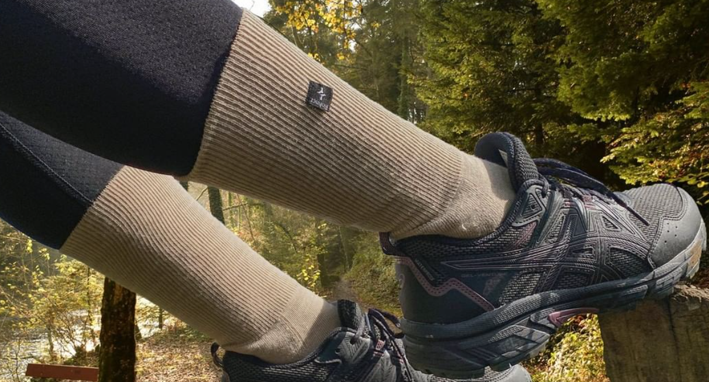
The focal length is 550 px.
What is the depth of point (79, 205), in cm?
50.9
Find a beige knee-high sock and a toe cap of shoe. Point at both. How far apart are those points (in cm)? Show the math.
Beige knee-high sock: at (337, 150), depth ~ 40.3 cm
Toe cap of shoe: at (675, 230), depth ~ 53.1 cm
Offset in the image plane ~ 33.0 cm
Depth offset = 53.1 - 40.3 = 12.8 cm
Distance = sqrt(offset in the image plane**2 + depth offset**2) = sqrt(33.0**2 + 12.8**2) = 35.4 cm
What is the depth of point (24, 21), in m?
0.32
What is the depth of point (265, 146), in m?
0.38
